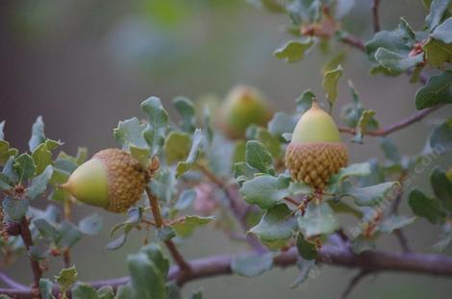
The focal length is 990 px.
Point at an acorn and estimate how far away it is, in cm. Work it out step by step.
Location: (110, 180)
Edge pixels: (61, 186), (157, 167)
Size in pixels = sqrt((157 - 61)^2 + (186 - 167)^2) = 98 px
True size: about 2.5 cm
Distance from the camera = focal length * true size / size in pixels = 990 * 2.5 / 98 = 25.3 cm
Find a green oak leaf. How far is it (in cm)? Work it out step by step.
Location: (155, 124)
Edge pixels: (154, 96), (156, 153)
Size in pixels = sqrt((156 - 154)^2 + (153 - 96)^2) = 57 px
True size: about 1.5 cm
Distance from the camera = focal length * true size / size in pixels = 990 * 1.5 / 57 = 26.1 cm
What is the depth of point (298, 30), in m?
0.315
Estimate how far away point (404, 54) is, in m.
0.259
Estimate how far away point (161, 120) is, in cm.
25.9
